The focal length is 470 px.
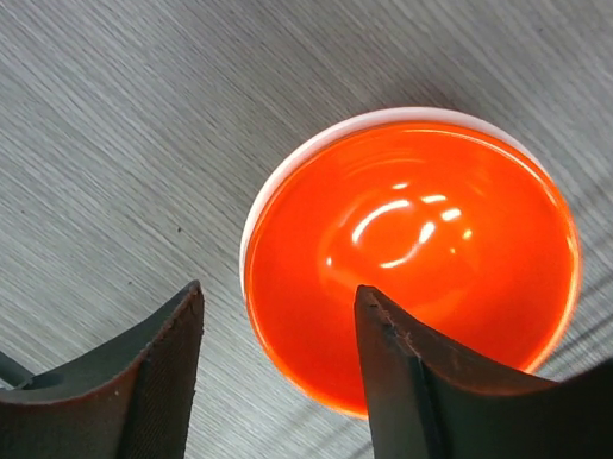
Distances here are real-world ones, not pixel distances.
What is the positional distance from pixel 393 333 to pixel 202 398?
18.8 centimetres

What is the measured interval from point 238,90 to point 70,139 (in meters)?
0.081

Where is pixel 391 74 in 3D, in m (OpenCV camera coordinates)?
(0.035, -0.065, 0.198)

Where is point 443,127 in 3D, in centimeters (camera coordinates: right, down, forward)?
(4.4, -3.3, 15.3)

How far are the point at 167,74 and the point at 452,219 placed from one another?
0.135 m

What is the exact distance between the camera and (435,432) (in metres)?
0.077

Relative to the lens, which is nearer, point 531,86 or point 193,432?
point 531,86

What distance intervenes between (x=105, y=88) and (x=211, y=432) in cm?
19.4

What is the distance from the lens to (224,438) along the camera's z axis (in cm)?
26.8

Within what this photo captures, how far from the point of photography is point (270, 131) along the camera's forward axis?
0.207m

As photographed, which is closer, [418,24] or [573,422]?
[573,422]

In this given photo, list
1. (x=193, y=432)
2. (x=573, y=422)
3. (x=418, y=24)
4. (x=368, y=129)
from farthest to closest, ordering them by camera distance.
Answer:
(x=193, y=432)
(x=418, y=24)
(x=368, y=129)
(x=573, y=422)

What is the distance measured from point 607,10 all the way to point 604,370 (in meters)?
0.200

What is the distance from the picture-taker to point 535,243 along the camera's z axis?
6.69 inches

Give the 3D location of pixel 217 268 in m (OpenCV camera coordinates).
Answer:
(-0.044, 0.019, 0.230)

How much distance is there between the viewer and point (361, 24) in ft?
0.628

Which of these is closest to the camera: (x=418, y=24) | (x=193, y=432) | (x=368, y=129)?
(x=368, y=129)

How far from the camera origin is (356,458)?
270 millimetres

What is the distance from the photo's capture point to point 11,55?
0.651 feet

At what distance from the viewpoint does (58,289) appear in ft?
0.779

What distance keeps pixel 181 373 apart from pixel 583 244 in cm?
19.6

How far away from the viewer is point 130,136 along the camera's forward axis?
209 mm

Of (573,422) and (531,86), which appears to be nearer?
(573,422)
